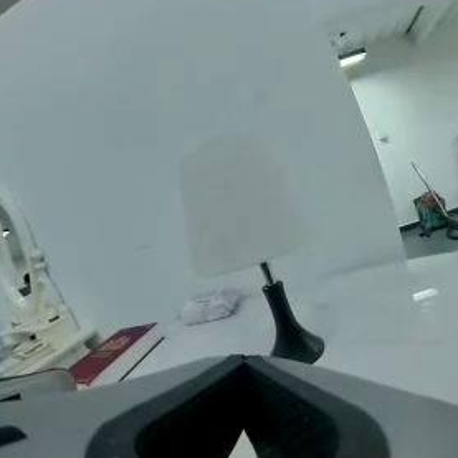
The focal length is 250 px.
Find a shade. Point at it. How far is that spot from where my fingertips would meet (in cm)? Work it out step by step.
Where the fingertips would meet: pixel (225, 355), depth ≈ 10.7 cm
Shade: pixel (247, 209), depth ≈ 30.4 cm
Forward = object depth - fingertip depth = 30.4 - 10.7 = 19.7 cm
Right of the fingertips ≈ 1.4 cm
Down from the fingertips ≈ -8.8 cm
Distance = √(forward² + right² + down²) = √(19.7² + 1.4² + (-8.8)²) = 21.6 cm
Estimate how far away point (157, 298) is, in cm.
87.1
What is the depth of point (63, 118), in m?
0.85
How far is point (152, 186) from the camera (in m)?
0.79
